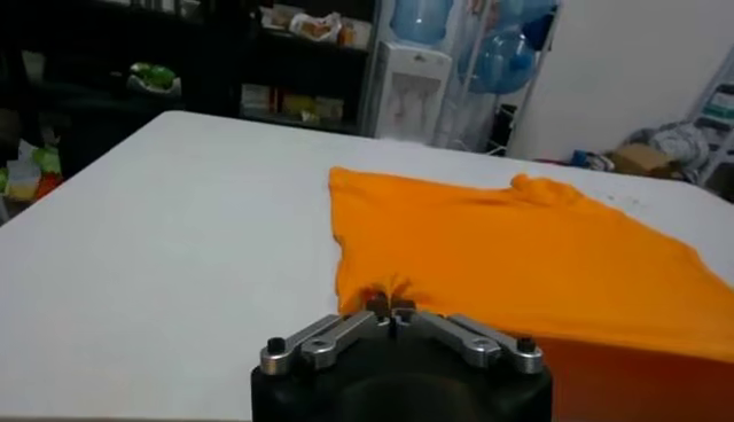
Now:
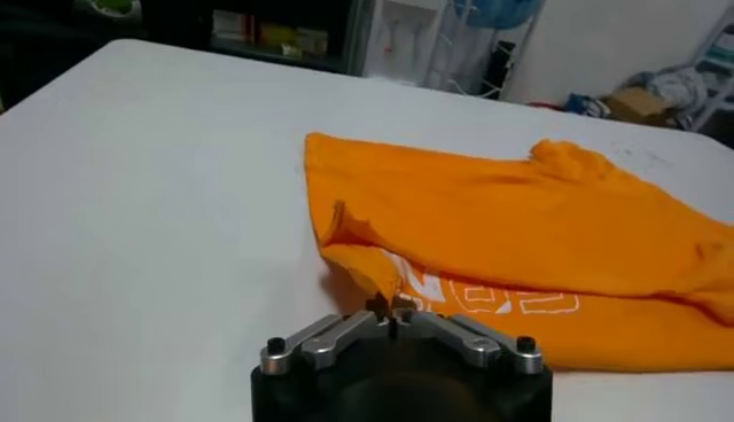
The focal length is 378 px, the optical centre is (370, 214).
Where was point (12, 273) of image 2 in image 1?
[96, 282]
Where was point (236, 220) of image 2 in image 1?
[261, 249]
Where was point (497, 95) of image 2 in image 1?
[502, 153]
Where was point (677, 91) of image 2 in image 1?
[678, 145]
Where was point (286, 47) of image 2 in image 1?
[305, 114]
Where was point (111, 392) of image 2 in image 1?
[168, 365]
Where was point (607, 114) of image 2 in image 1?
[611, 168]
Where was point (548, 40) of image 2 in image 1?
[548, 102]
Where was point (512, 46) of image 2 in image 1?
[513, 108]
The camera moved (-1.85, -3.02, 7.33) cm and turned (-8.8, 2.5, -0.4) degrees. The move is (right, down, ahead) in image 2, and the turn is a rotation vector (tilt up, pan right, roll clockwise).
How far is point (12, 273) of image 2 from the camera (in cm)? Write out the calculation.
Match in image 1: (96, 282)
Lens distortion: small
Corrected for the turn = (96, 282) rotated by (8.8, -2.5, 0.4) degrees = (74, 222)
Shift in x = 74 − 12 = 62 px
Pixels from centre = 74 − 370 = -296 px
Depth = (focal length × move right − pixels from centre × move ahead) ÷ shift = (378 × (-1.85) − (-296) × 7.33) ÷ 62 = (-699.3 − (-2169.68)) ÷ 62 = 1470.38 ÷ 62 = 23.7 cm
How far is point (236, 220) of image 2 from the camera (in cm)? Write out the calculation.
Match in image 1: (261, 249)
Lens distortion: small
Corrected for the turn = (261, 249) rotated by (8.8, -2.5, 0.4) degrees = (243, 190)
Shift in y = 190 − 220 = -30 px
Pixels from centre = 190 − 214 = -24 px
Depth = (focal length × move down − pixels from centre × move ahead) ÷ shift = (378 × (-3.02) − (-24) × 7.33) ÷ (-30) = (-1141.56 − (-175.92)) ÷ (-30) = -965.64 ÷ (-30) = 32.2 cm
